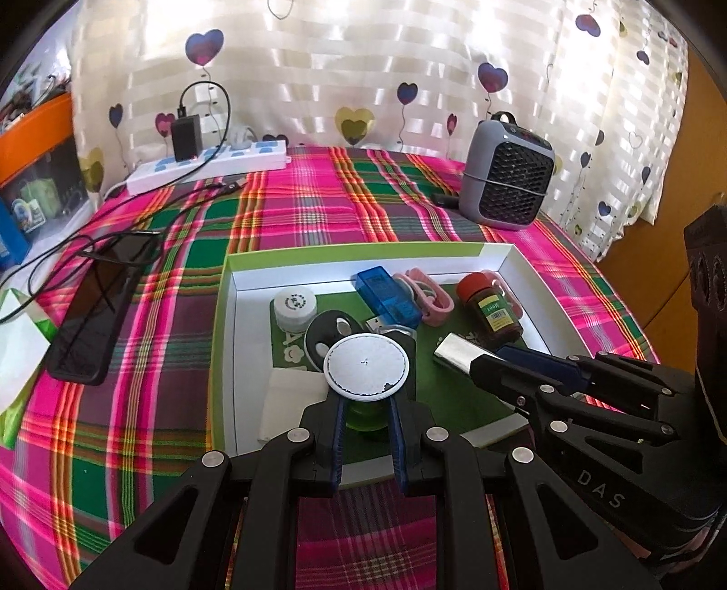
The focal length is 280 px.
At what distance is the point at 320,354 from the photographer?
0.144 metres

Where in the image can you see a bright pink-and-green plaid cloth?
(318, 213)

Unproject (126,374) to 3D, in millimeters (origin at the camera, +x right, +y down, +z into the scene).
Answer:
(-159, 45, 134)

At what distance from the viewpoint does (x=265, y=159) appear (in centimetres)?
33.2

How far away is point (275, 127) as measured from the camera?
1.270ft

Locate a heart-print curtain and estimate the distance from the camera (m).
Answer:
[364,68], 0.331 m

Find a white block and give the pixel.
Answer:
(291, 400)

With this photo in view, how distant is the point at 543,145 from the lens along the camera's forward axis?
0.764 ft

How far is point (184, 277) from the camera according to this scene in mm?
194

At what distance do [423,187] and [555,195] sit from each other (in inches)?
19.50

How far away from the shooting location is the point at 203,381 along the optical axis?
0.145 m

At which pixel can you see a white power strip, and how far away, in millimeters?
(209, 166), 310 millimeters

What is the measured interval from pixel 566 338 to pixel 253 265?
0.240 meters

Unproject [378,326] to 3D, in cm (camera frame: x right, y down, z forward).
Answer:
(1.0, 1.1, 17.9)

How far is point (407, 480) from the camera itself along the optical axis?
0.215ft

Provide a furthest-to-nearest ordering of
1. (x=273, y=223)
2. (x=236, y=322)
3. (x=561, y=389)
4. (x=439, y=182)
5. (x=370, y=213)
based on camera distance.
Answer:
1. (x=439, y=182)
2. (x=370, y=213)
3. (x=273, y=223)
4. (x=236, y=322)
5. (x=561, y=389)

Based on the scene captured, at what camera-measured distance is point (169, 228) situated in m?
0.237

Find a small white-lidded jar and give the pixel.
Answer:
(296, 307)

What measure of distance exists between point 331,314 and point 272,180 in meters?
0.252

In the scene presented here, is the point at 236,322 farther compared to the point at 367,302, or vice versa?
the point at 367,302

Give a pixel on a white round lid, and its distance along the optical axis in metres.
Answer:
(366, 366), 0.108 metres

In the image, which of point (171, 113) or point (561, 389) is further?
point (171, 113)
